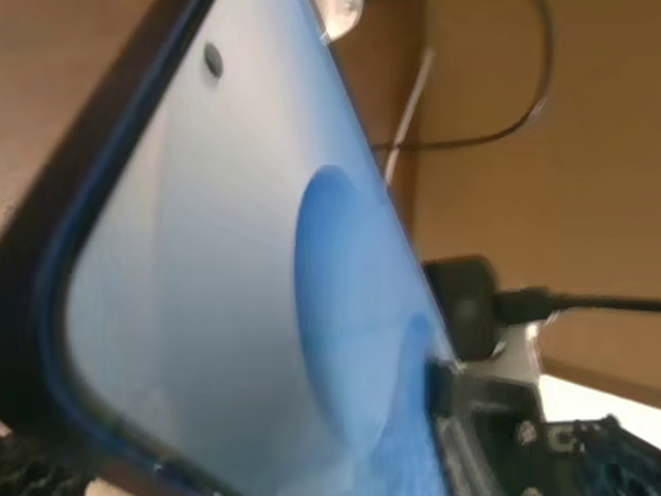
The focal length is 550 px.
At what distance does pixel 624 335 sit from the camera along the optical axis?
0.805 meters

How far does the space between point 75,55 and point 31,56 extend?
2.4 cm

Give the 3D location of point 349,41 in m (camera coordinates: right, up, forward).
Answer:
(0.018, 0.200, 0.536)

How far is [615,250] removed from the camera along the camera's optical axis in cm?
74.7

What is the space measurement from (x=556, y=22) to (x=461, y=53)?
12.3 cm

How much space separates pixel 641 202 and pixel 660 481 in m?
0.729

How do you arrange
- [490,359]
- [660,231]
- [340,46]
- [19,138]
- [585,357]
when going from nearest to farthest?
[490,359], [19,138], [340,46], [660,231], [585,357]

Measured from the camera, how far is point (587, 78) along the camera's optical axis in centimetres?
67.9

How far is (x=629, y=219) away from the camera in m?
0.723

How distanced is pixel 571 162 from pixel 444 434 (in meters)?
0.677

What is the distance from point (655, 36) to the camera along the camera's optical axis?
628 mm

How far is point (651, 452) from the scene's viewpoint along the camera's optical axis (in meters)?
0.083

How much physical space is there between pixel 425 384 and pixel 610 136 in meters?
0.662

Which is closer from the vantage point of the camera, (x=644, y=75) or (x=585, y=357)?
(x=644, y=75)

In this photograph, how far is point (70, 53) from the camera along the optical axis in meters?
0.263

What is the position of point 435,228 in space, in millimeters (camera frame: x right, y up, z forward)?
(165, 30, 860)

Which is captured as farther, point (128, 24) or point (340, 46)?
point (340, 46)

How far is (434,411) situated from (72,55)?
0.772 feet

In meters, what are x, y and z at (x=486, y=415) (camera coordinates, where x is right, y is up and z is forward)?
(0.044, -0.048, 0.155)

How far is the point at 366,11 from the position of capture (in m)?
0.560

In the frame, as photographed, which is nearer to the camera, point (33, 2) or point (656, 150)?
point (33, 2)

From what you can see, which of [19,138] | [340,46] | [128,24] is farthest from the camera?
[340,46]

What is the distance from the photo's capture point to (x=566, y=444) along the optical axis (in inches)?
6.69
